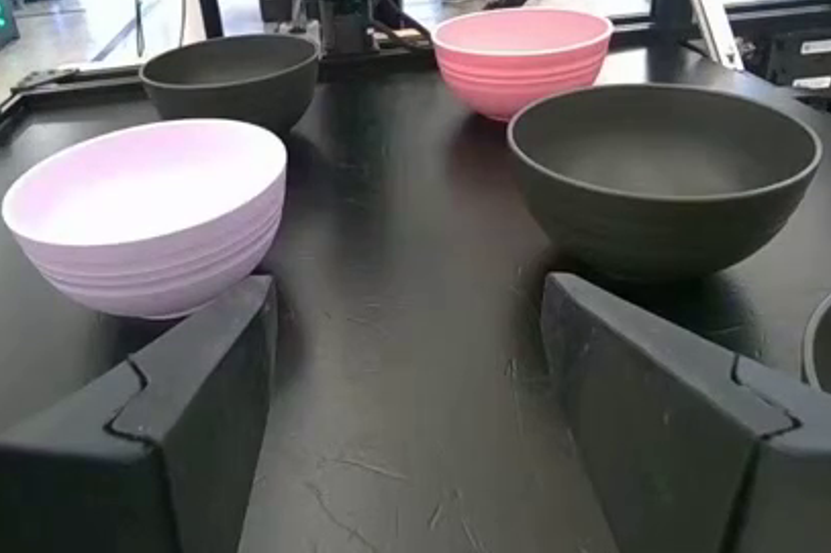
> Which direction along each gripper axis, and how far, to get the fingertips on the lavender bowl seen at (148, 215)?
14.0 centimeters left / 10.0 centimeters down / 29.1 centimeters forward.
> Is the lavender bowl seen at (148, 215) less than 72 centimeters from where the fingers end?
Yep.
